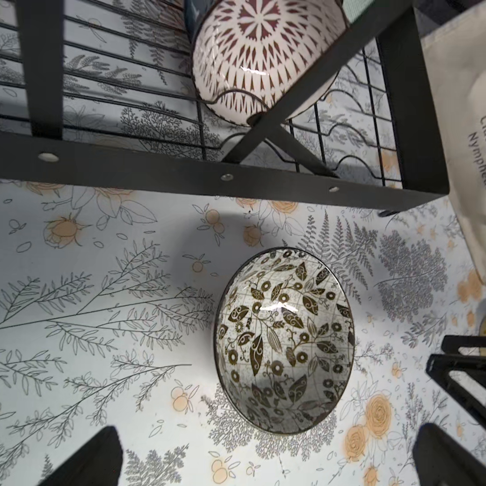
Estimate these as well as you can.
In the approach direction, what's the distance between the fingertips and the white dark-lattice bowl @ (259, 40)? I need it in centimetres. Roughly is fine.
23 centimetres
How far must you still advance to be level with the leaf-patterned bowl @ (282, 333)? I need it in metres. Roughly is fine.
0.14 metres
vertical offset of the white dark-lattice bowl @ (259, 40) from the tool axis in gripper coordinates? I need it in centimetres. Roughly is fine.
up: 13 centimetres
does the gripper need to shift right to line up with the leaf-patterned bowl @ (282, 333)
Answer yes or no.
yes
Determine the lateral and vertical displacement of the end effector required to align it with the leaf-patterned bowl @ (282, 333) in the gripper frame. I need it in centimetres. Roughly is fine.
right: 1 centimetre / down: 7 centimetres
